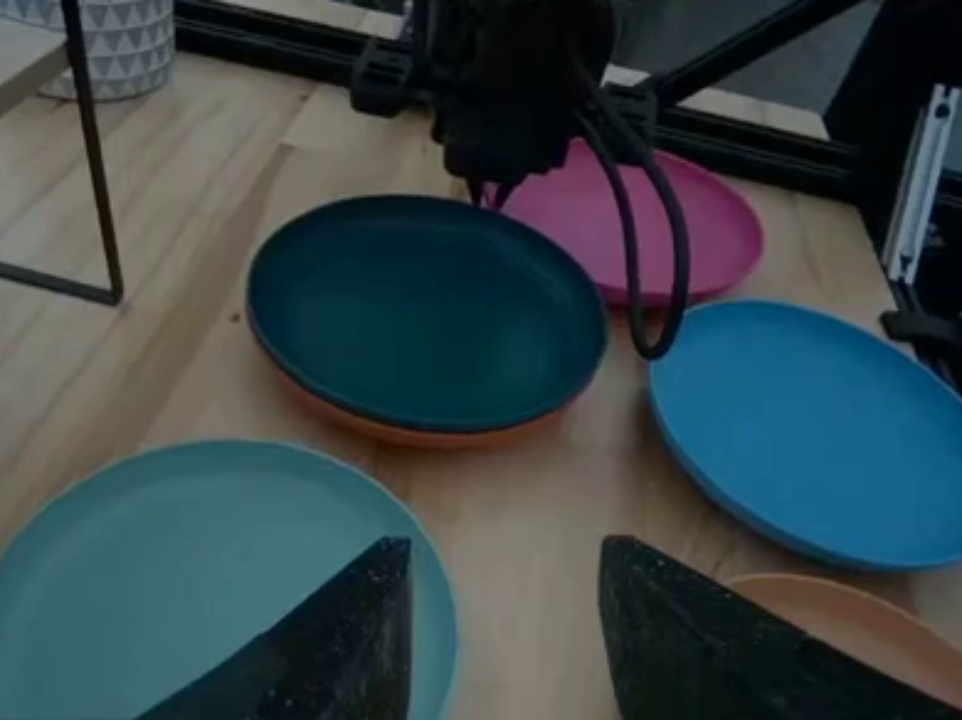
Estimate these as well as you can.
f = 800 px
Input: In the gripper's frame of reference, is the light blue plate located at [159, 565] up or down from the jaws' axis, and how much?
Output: 11 centimeters down
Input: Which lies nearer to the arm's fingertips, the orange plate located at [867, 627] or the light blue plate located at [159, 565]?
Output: The light blue plate
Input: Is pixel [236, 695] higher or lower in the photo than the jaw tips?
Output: Lower
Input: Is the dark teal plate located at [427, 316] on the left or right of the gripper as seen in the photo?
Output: Left
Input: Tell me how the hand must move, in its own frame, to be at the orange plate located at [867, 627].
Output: 19 centimeters right; 16 centimeters down; 23 centimeters forward
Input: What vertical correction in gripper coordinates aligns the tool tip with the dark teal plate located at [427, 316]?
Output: 4 centimeters down
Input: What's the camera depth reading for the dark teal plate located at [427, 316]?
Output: 48 centimeters
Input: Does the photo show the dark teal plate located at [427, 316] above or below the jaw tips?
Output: Above
